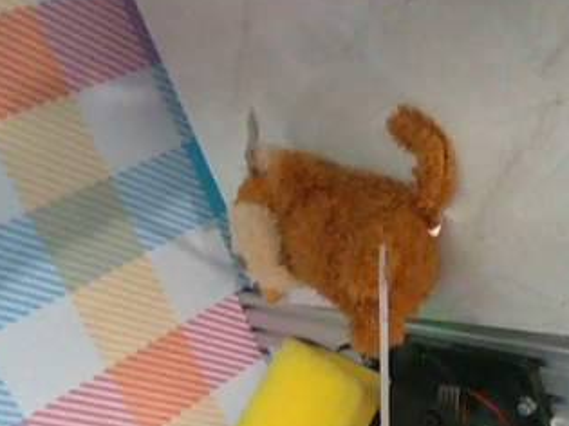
Question: Pixel (494,280) or pixel (89,374), farther from camera?
Answer: Pixel (89,374)

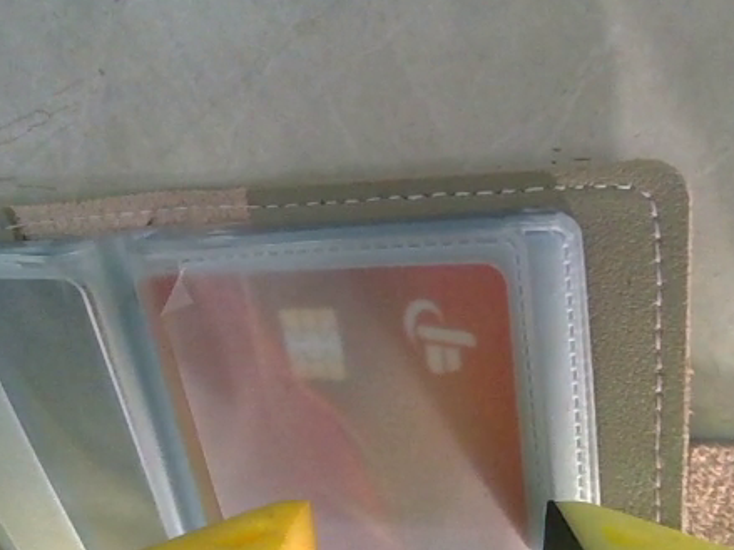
Question: Pixel (92,385) or pixel (634,194), farther from camera?
Answer: Pixel (92,385)

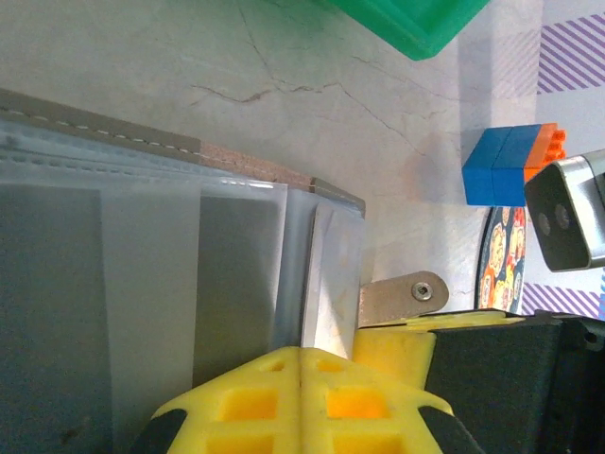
Question: Pixel (534,367) or pixel (143,352), farther from camera?
Answer: Pixel (534,367)

